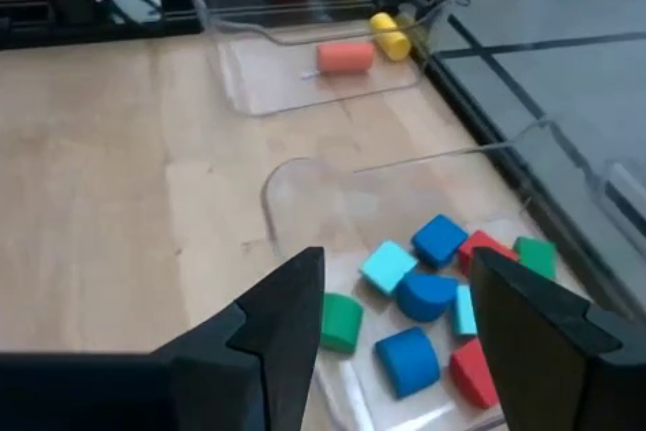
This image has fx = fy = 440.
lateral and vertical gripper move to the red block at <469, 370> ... Right: 61 mm / down: 149 mm
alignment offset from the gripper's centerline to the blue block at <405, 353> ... Right: 21 mm / down: 141 mm
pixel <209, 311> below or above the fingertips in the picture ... Below
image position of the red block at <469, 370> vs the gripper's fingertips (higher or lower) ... Lower
